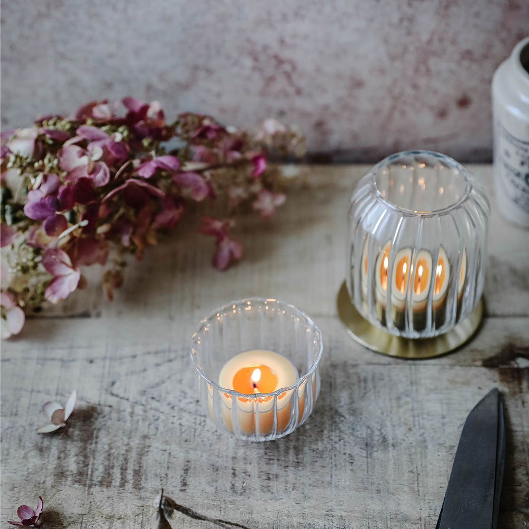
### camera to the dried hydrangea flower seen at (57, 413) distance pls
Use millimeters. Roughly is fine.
About 421 mm

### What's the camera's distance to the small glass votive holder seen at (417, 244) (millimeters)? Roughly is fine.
About 407 mm

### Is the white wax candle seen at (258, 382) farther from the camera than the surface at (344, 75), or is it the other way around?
The surface at (344, 75)

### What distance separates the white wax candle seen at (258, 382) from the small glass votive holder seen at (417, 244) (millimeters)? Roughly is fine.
About 96 mm

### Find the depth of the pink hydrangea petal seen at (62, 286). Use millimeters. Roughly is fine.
About 434 mm

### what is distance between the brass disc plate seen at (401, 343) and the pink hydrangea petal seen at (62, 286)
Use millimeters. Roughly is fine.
About 167 mm

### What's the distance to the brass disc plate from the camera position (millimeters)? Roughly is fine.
About 447 mm

